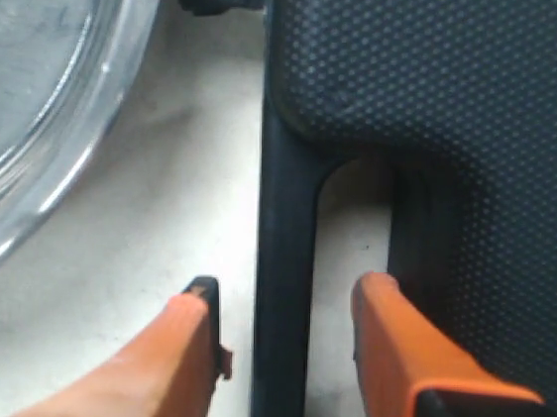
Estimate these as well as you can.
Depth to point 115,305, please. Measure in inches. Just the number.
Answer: 5.8
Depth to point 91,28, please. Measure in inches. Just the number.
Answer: 5.0
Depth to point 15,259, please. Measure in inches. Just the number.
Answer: 5.7
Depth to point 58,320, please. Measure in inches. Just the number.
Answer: 5.9
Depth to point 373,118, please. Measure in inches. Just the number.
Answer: 3.4
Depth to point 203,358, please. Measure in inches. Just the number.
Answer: 3.9
